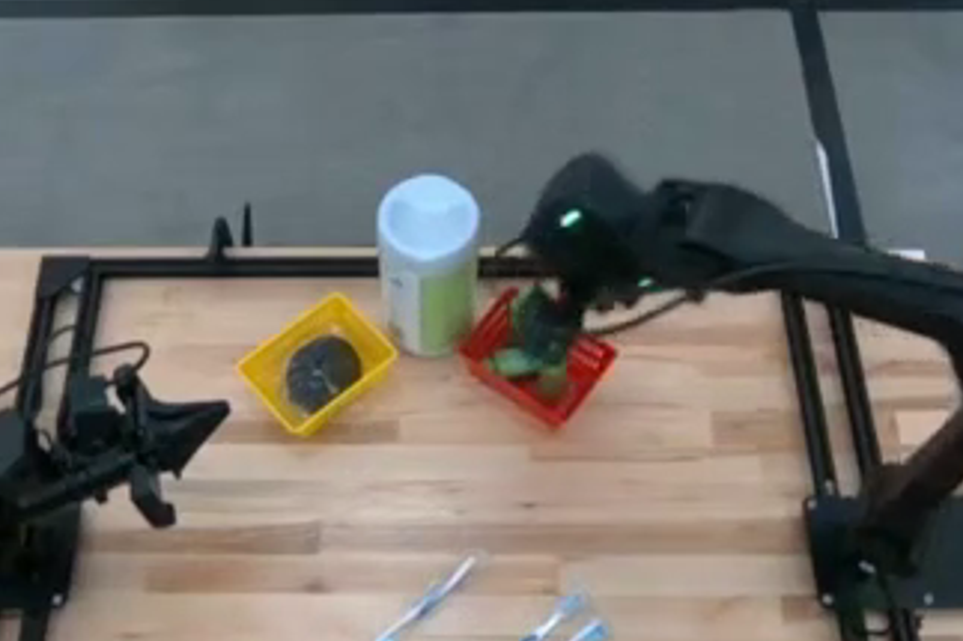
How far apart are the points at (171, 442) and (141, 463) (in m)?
0.060
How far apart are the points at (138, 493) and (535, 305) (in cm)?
37.9
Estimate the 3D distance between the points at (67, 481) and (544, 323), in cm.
44.8
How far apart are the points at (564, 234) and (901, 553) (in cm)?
45.3
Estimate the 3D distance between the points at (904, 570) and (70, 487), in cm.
80.1
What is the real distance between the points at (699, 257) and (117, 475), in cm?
53.4
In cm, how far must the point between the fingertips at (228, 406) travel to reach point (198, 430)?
3.5
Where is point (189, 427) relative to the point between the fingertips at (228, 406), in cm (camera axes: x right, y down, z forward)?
-3.1, 1.9, -2.1
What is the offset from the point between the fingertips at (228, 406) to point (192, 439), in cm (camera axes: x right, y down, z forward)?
-3.1, 3.0, -0.8
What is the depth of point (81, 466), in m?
0.844
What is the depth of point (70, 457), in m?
0.847
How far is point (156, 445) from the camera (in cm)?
84.1
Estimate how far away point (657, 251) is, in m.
0.724
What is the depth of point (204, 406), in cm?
88.2
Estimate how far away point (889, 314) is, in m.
0.683
